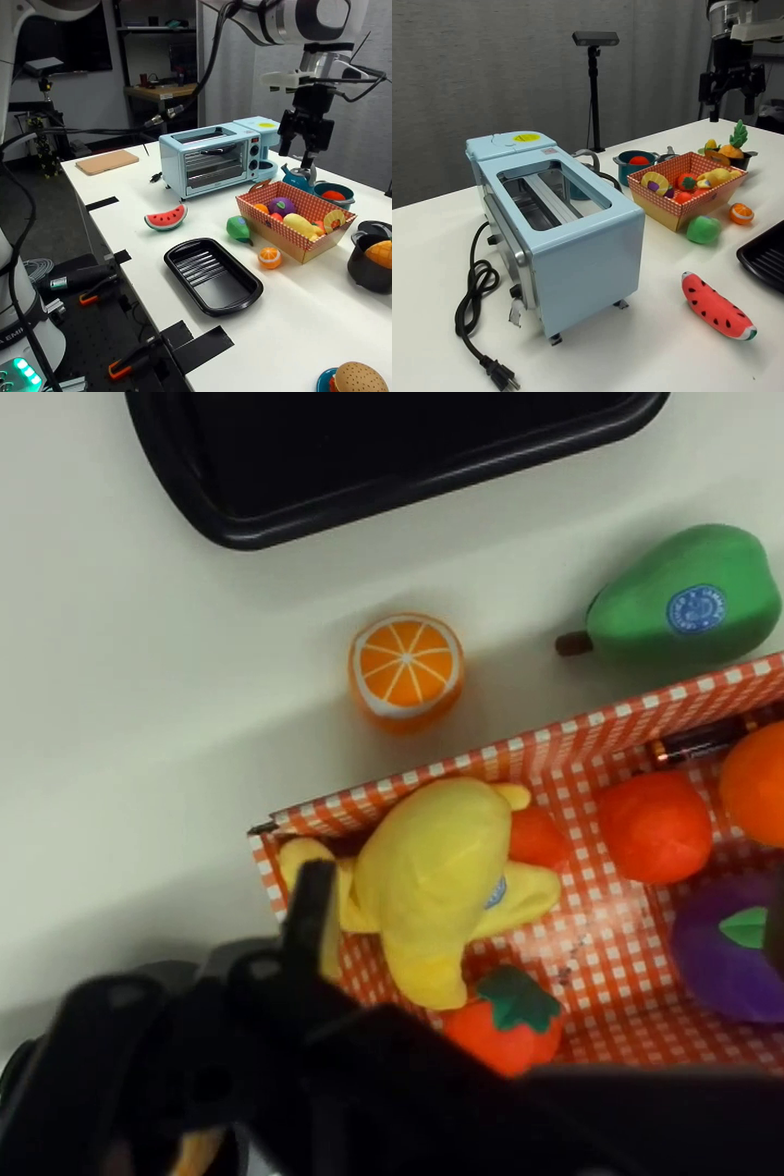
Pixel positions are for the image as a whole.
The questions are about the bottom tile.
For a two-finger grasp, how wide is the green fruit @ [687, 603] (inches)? 2.9 in
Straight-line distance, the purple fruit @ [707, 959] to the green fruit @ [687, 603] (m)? 0.154 m
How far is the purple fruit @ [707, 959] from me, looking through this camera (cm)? 34.7 cm
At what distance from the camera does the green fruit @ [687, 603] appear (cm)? 33.9 cm
